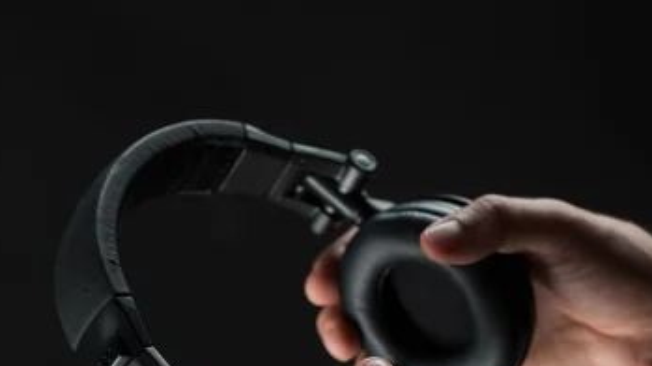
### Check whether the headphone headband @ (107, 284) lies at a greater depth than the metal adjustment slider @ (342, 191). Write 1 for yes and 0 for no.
0

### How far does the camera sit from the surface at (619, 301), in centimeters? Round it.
111 centimeters

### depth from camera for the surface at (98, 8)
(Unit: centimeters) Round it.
122 centimeters

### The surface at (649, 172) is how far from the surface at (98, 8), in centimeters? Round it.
41 centimeters

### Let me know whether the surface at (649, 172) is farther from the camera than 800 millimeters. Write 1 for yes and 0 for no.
1

